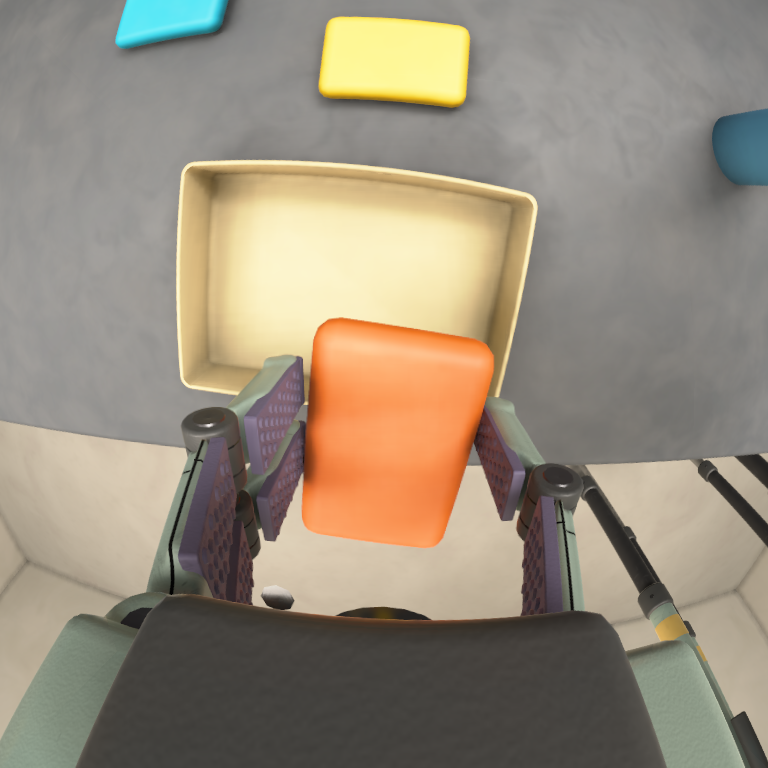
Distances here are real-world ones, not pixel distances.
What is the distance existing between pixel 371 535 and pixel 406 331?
0.081m

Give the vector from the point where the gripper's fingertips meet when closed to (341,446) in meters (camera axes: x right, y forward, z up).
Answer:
(-0.016, 0.000, -0.003)

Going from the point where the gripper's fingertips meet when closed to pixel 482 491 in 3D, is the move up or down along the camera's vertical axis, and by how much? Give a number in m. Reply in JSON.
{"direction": "down", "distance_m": 0.338}

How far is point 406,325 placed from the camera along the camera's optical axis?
25.8 cm

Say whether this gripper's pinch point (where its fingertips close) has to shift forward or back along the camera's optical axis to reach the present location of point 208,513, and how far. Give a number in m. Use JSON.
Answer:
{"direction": "back", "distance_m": 0.069}

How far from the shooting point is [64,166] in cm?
21.1

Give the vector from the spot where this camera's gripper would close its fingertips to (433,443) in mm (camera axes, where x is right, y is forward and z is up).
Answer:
(15, -1, -2)

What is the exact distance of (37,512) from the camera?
4.736 ft

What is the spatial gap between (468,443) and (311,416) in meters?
0.054

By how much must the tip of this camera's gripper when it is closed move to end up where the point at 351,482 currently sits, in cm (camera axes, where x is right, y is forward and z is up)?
(-1.3, 0.6, -1.7)

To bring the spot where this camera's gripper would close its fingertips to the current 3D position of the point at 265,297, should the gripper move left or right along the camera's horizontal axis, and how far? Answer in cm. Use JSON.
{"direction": "left", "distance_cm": 8.1}

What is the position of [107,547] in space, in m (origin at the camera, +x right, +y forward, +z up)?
(-1.343, 1.478, -0.794)

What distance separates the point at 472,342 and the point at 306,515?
91 millimetres

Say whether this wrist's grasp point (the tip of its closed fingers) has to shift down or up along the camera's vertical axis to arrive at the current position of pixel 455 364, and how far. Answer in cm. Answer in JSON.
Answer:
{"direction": "up", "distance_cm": 2.4}

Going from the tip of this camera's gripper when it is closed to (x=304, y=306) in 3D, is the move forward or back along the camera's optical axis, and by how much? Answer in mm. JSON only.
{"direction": "forward", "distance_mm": 123}

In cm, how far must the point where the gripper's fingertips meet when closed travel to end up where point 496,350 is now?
13.1

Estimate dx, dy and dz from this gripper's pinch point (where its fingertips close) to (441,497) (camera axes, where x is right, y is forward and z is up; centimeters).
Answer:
(1.9, 0.8, -2.4)

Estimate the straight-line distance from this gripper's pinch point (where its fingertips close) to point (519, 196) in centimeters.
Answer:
14.8

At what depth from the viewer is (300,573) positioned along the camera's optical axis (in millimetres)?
1435

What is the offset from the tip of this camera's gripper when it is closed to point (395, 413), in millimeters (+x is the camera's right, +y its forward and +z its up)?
(2, -5, 8)
